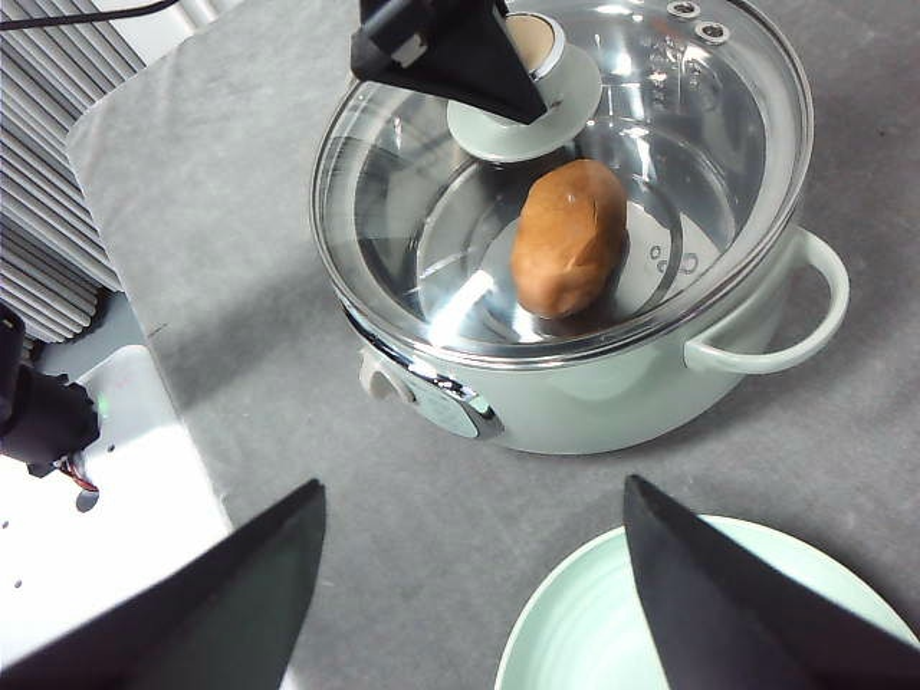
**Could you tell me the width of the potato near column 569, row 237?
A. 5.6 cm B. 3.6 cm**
A

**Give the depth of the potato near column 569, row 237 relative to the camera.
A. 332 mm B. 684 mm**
A

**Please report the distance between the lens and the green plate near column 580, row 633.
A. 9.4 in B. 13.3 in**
B

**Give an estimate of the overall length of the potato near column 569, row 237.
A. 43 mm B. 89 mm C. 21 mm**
B

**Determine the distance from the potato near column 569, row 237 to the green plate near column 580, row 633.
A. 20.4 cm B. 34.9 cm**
A

